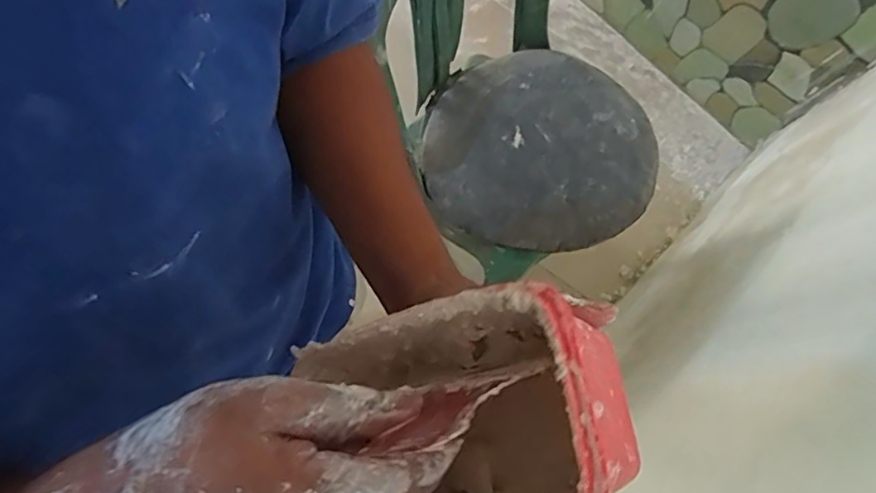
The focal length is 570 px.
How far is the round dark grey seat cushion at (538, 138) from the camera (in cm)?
97.1
